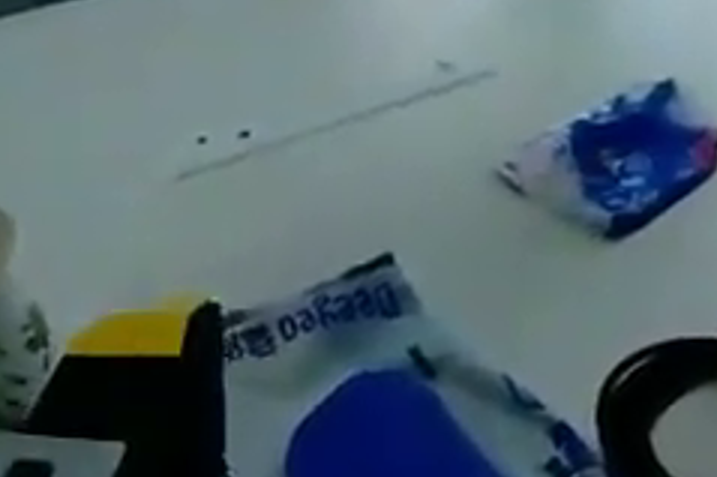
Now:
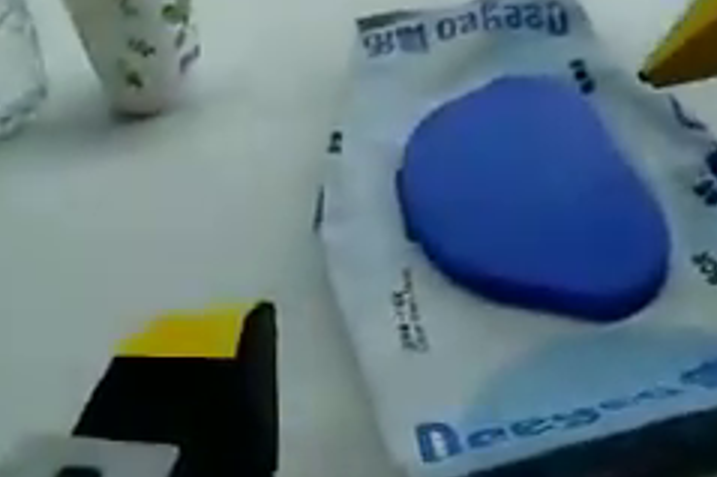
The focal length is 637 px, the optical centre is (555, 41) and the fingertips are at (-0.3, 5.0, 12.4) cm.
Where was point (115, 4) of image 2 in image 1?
out of view
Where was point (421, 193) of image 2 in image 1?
out of view
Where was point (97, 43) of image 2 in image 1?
out of view
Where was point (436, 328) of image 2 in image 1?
out of view
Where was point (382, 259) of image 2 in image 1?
out of view
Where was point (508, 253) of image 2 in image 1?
out of view
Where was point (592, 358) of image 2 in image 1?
out of view
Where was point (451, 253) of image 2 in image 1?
out of view
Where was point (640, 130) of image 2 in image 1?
[485, 416]
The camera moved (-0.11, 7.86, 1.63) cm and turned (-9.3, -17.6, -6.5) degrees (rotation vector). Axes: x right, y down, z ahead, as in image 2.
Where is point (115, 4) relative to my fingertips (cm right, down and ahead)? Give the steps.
In image 1: out of view, so can't triangulate
Depth ≈ 20.4 cm
Right of the camera ≈ -17.1 cm
Down from the camera ≈ -1.4 cm
From the fingertips = (right, down, depth) − fingertips = (-17.1, -1.4, 20.4) − (-0.3, 5.0, 12.4) = (-16.8, -6.4, 8.0) cm
Between the fingers? no
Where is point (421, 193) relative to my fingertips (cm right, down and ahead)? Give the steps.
In image 1: out of view, so can't triangulate
Depth ≈ 18.6 cm
Right of the camera ≈ -4.0 cm
Down from the camera ≈ 4.6 cm
From the fingertips = (right, down, depth) − fingertips = (-4.0, 4.6, 18.6) − (-0.3, 5.0, 12.4) = (-3.7, -0.4, 6.2) cm
Between the fingers? no
